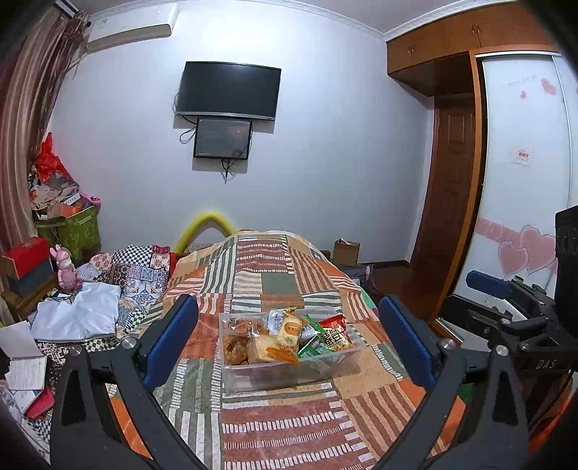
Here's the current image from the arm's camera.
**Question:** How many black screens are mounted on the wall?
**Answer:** Two

**Question:** Tell me if the spot at pixel (156, 94) is nearer to the camera than 74 centimetres. Return a boolean.
**Answer:** False

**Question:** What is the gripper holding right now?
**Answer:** Nothing

**Question:** Give the depth of the spot at pixel (334, 336) relative to the camera. Use cm. Round it. Just the number.
**Answer:** 39

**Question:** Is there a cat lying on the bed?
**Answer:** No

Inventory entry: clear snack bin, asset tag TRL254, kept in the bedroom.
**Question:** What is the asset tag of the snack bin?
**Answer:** TRL254

**Question:** Calculate the distance from the TV at pixel (228, 90) to the spot at pixel (334, 336). Use cm. Round it. Just the number.
**Answer:** 161

**Question:** Can you tell if the TV at pixel (228, 90) is closer to the camera than the spot at pixel (287, 210)? Return a boolean.
**Answer:** True

